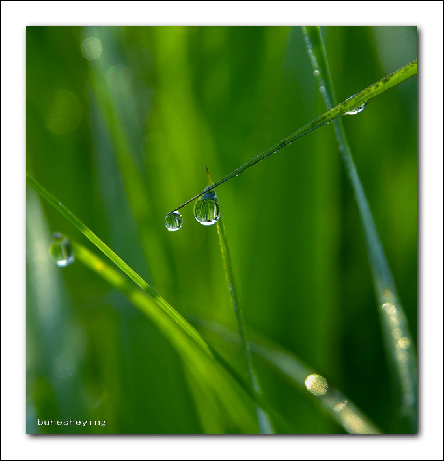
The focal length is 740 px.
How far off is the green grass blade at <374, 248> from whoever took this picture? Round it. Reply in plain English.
The distance from the camera to the green grass blade at <374, 248> is 10cm.
